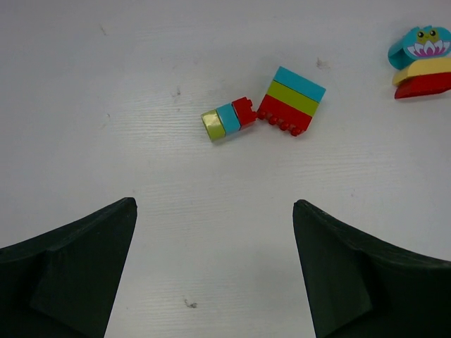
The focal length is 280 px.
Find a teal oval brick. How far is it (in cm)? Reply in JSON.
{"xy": [226, 112], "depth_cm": 32.7}
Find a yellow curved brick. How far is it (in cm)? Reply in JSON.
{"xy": [439, 65], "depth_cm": 33.1}
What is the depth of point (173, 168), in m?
0.355
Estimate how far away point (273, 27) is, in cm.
36.4
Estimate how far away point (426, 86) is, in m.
0.332
